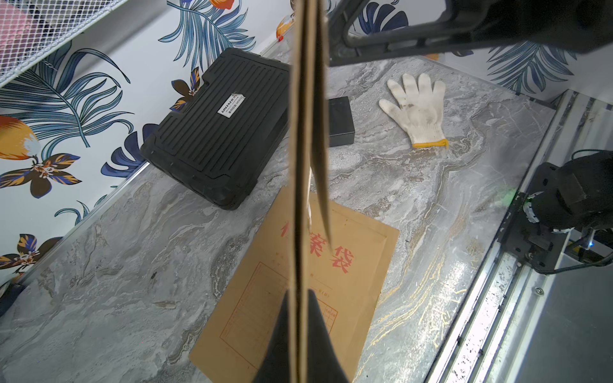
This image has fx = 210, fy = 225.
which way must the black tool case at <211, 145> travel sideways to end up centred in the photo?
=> Right
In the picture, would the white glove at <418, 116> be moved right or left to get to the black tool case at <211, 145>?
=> Left
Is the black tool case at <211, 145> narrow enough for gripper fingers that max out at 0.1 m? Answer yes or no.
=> No
